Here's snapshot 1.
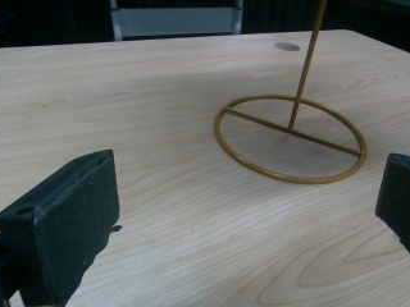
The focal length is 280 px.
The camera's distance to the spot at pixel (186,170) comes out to 24.3 centimetres.
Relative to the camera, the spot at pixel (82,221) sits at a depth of 7.4 centimetres.
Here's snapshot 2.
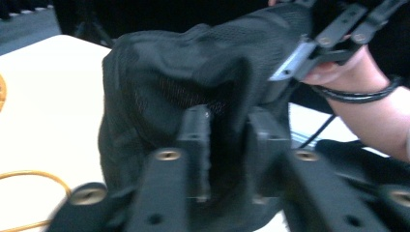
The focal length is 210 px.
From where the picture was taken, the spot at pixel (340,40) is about 17.3 centimetres away.
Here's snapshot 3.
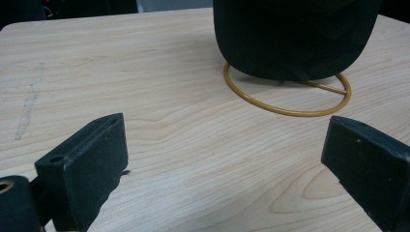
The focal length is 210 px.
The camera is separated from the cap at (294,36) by 22.1 centimetres.
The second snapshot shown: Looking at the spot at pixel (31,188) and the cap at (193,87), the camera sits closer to the cap at (193,87).
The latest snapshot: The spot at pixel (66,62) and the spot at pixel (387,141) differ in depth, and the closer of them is the spot at pixel (387,141).
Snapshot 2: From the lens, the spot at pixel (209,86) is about 11.7 centimetres away.
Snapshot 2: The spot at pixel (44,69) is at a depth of 46.6 centimetres.
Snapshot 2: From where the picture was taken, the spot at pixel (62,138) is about 34.1 centimetres away.
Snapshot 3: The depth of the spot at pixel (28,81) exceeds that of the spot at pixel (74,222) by 19.5 centimetres.
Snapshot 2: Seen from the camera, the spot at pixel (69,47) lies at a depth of 55.4 centimetres.
